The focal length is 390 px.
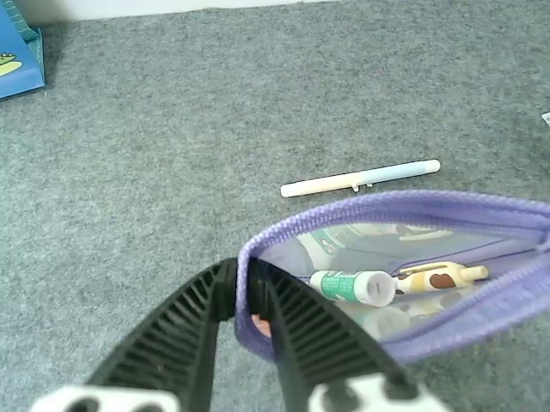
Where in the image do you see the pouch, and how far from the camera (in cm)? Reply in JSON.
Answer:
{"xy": [430, 205], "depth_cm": 14.9}

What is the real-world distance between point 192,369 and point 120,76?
0.342 m

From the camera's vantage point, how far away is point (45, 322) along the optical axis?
0.293 metres

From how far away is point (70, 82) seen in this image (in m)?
0.363

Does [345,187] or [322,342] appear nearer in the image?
[322,342]

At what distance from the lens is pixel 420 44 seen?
353 millimetres

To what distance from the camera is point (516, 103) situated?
1.085ft

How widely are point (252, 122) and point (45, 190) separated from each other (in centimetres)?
18.3

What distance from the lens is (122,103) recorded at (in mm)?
352

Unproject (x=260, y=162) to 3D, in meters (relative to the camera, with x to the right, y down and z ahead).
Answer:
(-0.015, -0.036, 0.326)

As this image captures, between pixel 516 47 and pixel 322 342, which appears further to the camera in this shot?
pixel 516 47

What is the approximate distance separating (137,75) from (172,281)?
19.6cm

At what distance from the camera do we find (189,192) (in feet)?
1.051

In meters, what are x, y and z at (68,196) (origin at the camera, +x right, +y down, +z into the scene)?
(-0.175, -0.007, 0.325)

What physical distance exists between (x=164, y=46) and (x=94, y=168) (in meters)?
0.135

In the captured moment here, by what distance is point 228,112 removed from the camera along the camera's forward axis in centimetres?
34.3

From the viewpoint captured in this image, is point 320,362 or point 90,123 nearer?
point 320,362

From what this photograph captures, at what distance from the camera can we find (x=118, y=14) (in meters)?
0.392
